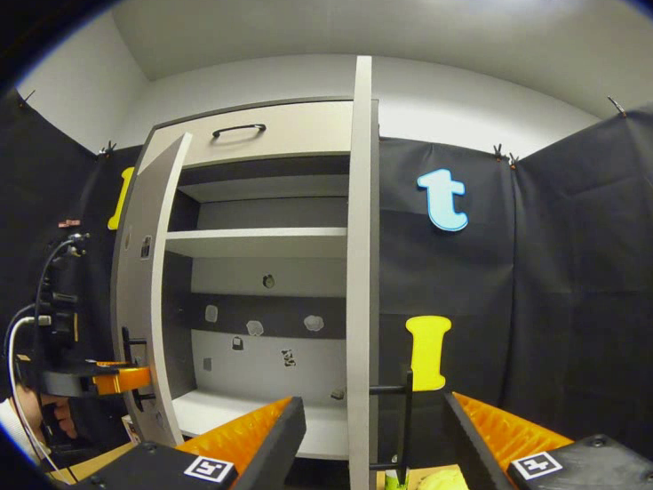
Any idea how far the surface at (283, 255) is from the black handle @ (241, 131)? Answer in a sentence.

Measured point to point, the surface at (283, 255) and the black handle @ (241, 131) are 32.5 cm apart.

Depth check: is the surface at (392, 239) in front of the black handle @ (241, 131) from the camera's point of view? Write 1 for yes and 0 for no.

0

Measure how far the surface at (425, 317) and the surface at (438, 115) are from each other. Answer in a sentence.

The distance separating the surface at (425, 317) and the surface at (438, 115) is roughly 98.7 cm.

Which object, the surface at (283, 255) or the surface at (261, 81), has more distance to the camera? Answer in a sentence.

Of the surface at (283, 255) and the surface at (261, 81), the one farther from the camera is the surface at (261, 81).

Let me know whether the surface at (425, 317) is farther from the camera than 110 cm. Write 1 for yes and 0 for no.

0

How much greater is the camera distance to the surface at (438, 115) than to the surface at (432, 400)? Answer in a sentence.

Along the viewing axis, the surface at (438, 115) lies beyond the surface at (432, 400) by 28.4 cm.

